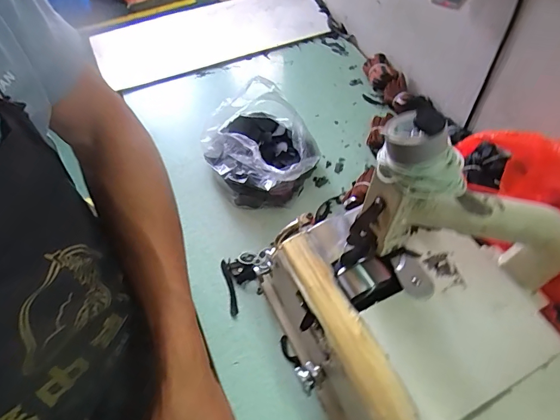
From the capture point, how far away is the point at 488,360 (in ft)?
1.33

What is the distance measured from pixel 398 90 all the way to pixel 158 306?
0.67 m

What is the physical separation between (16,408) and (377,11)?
888 millimetres

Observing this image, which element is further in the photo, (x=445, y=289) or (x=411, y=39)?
(x=411, y=39)

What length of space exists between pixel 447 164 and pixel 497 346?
0.736 ft

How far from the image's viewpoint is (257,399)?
522 millimetres

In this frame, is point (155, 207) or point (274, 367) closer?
point (155, 207)

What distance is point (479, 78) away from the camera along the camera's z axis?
2.281 ft

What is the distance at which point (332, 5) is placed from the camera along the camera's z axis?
0.97 metres

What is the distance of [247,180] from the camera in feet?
2.16

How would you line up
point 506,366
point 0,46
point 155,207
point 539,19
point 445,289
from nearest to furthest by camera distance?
point 0,46 → point 155,207 → point 506,366 → point 445,289 → point 539,19

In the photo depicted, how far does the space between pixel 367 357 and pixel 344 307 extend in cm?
5.7

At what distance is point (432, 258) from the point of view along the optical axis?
477 mm

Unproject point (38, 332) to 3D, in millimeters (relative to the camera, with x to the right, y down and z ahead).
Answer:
(-149, 76, 246)

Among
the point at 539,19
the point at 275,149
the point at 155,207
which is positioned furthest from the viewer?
the point at 275,149

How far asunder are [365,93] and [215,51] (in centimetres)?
42.8

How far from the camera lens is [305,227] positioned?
52.6 centimetres

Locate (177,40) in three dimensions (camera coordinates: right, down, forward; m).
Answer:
(-0.279, -0.462, 1.083)

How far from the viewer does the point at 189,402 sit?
30.9 centimetres

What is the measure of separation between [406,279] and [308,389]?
0.18 meters

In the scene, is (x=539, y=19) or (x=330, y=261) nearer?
(x=330, y=261)

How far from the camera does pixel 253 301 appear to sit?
594mm

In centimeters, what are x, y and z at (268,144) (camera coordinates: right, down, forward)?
(-2.3, -12.4, 75.2)
